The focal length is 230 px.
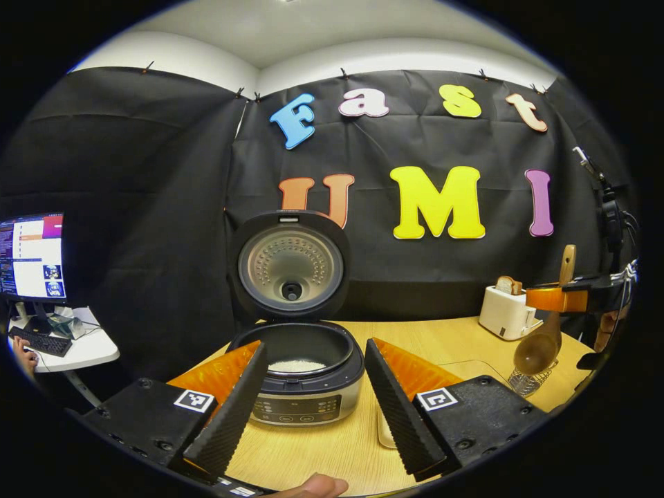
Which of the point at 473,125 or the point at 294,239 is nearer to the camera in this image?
the point at 294,239

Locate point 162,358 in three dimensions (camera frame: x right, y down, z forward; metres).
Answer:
(-0.700, 0.525, 0.598)

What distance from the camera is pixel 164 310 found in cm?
65.0

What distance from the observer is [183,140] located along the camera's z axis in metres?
0.677

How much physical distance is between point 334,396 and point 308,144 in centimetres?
94.8

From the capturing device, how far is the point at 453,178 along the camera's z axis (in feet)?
2.084

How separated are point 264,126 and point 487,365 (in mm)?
1343

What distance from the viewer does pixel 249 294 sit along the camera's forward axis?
38.5 cm

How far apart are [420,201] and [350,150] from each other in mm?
354

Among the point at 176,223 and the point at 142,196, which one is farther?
the point at 176,223

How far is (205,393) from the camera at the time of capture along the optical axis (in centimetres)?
6.7

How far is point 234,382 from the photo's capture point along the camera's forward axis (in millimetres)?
83

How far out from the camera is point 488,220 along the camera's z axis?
1.975 feet

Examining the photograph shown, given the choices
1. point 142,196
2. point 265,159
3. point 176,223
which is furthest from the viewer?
point 265,159

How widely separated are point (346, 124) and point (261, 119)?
469 millimetres

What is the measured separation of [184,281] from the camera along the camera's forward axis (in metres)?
0.734

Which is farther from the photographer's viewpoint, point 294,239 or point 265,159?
point 265,159

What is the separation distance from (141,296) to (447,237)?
1.135 meters

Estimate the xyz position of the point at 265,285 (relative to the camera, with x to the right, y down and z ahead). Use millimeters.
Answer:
(-124, 78, 394)

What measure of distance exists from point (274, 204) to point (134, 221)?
584 millimetres

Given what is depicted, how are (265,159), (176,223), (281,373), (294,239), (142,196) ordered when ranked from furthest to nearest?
(265,159) → (176,223) → (142,196) → (294,239) → (281,373)

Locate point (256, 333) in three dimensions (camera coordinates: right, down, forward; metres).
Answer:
(-0.134, 0.172, 0.348)

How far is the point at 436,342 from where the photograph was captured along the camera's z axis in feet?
1.771
